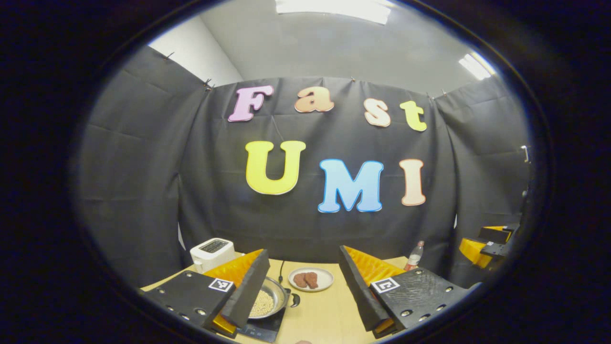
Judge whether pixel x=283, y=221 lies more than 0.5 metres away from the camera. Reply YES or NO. YES
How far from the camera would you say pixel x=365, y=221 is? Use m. 0.769
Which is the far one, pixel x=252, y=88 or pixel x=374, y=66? pixel x=374, y=66
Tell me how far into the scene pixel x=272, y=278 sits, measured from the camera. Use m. 0.556
